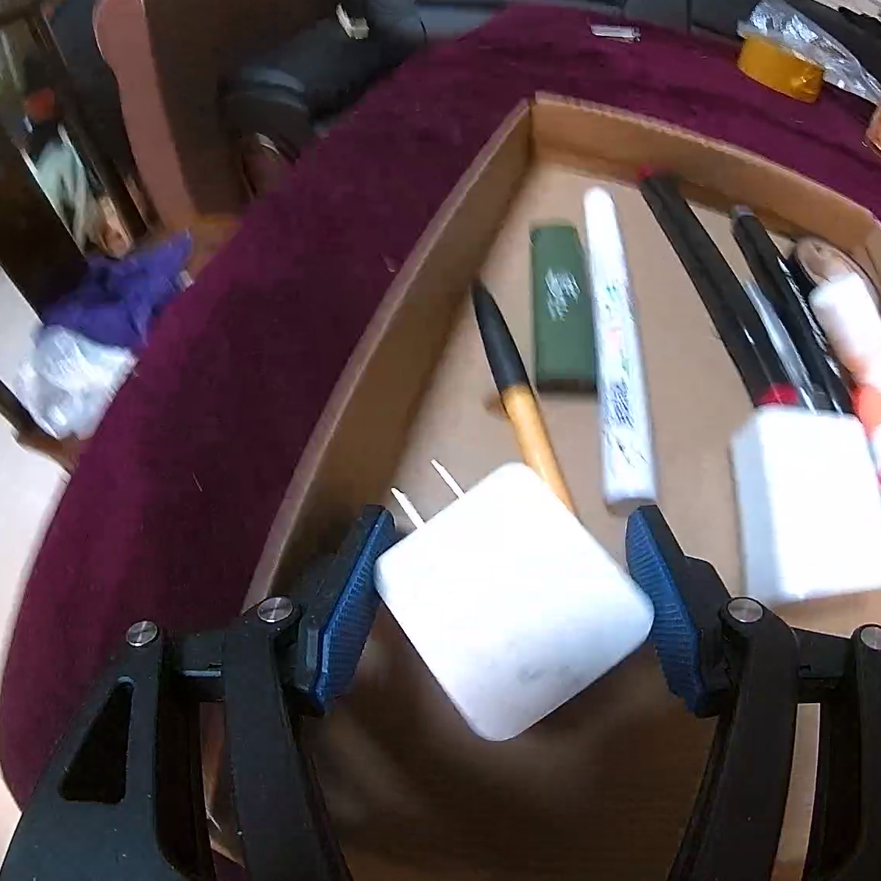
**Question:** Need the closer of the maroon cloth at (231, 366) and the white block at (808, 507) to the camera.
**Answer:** the white block

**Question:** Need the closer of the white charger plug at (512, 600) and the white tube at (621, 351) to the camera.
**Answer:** the white charger plug

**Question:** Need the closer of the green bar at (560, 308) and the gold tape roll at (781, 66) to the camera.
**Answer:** the green bar

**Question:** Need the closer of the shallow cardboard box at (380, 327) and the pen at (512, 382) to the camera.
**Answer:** the shallow cardboard box

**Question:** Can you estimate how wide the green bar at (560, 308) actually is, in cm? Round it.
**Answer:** about 2 cm

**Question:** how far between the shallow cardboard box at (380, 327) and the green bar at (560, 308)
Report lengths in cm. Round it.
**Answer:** about 7 cm

